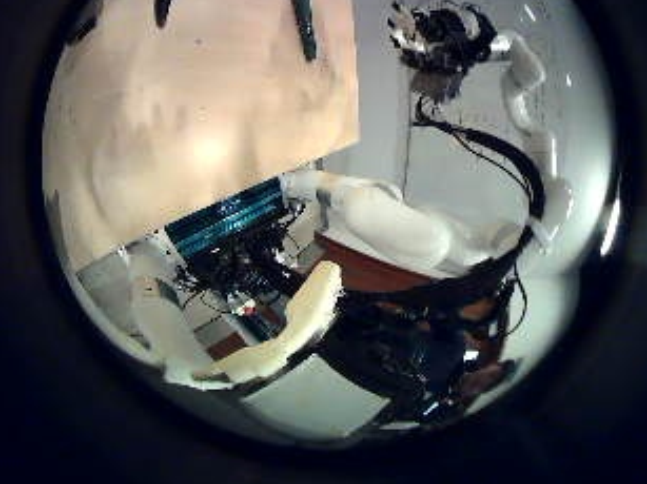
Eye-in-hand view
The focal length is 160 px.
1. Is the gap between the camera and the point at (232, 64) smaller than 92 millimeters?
nope
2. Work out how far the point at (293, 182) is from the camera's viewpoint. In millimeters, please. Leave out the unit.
429
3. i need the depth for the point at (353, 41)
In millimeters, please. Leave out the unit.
267
